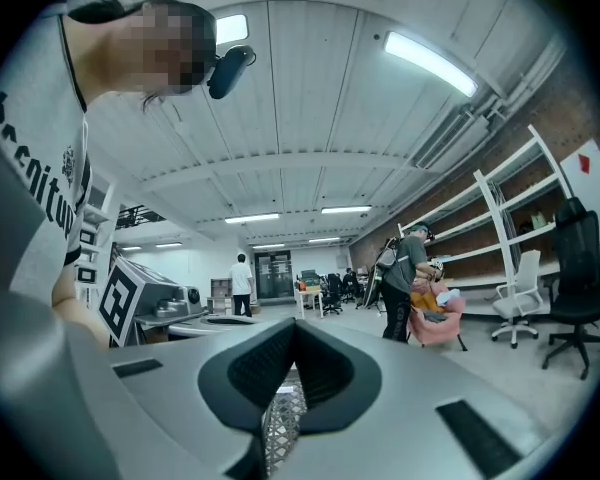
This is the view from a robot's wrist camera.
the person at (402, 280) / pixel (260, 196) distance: 2584 millimetres
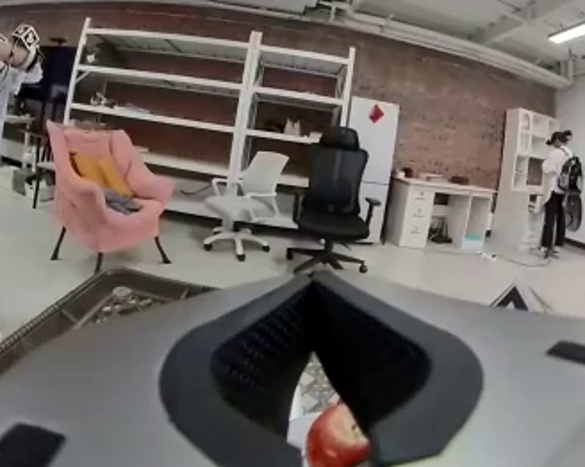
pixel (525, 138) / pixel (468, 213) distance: 1513 millimetres
